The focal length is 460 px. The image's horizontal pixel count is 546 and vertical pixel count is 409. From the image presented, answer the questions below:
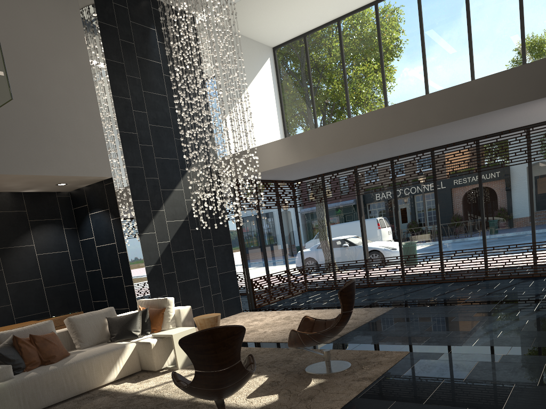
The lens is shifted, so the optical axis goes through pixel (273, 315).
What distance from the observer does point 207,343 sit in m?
3.08

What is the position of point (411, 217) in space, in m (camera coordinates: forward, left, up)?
(9.99, -3.01, 2.13)

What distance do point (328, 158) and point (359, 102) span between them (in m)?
2.27

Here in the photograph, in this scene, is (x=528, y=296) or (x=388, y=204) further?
(x=388, y=204)

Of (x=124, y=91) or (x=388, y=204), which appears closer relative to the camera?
(x=124, y=91)

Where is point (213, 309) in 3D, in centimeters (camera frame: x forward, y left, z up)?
(919, 120, 11)

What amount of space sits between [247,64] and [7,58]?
18.0 feet

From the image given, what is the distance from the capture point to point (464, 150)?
911cm

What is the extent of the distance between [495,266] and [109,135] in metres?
7.52

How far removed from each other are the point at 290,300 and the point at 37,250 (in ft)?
17.6

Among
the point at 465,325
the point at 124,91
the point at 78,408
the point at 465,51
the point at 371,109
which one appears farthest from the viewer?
the point at 371,109

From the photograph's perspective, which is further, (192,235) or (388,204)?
(388,204)

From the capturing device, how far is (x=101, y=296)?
27.2 ft

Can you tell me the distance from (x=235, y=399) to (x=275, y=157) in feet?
19.7

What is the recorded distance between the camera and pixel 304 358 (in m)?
5.47

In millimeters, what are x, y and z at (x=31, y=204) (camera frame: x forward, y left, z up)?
(7628, 4012, 1837)

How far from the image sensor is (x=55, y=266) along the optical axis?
794cm

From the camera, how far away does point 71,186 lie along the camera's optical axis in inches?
303

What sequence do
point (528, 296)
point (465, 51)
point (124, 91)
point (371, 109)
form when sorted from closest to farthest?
point (528, 296), point (124, 91), point (465, 51), point (371, 109)

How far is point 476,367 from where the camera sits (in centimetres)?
430

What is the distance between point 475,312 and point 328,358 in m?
2.91

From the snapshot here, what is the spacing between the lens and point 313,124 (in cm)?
1086

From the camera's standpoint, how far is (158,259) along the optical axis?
8.11m
